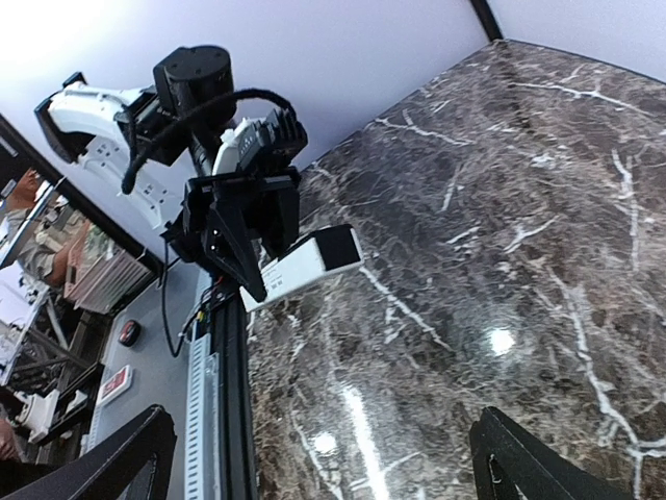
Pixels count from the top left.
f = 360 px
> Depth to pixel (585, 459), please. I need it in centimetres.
About 17.5cm.
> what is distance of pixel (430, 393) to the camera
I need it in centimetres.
About 29.0cm.
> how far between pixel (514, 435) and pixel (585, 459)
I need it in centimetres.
About 20.0cm.
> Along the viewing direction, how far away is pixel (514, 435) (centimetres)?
About 7.2cm.
